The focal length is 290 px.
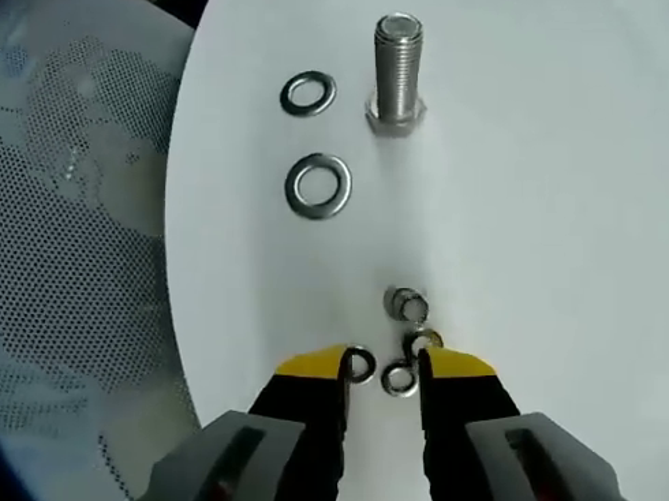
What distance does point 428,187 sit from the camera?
14.4cm

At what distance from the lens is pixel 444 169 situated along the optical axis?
0.143 m

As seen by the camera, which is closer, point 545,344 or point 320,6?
point 545,344

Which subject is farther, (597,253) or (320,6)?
(320,6)

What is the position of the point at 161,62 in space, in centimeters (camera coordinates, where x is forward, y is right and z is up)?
(19.2, -17.0, 16.7)

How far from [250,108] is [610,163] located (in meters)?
0.253

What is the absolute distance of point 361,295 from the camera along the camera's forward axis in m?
0.143

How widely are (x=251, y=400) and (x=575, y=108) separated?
0.284 meters

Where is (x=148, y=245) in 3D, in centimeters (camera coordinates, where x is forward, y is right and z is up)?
(18.8, -14.3, 0.1)

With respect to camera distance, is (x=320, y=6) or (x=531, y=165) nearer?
(x=531, y=165)

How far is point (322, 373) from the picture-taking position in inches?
3.52

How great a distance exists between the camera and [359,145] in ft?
0.501

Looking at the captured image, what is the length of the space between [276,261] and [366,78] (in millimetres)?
124

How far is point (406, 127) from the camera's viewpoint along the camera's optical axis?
0.143 m

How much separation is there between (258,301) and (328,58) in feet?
0.529

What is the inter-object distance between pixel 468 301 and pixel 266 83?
0.184m

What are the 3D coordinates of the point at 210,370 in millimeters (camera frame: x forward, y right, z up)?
(151, -75, -72)

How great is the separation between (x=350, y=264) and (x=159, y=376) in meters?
0.164

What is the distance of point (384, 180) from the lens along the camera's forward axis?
148 mm

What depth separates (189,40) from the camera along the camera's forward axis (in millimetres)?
209

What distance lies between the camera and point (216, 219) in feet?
0.532
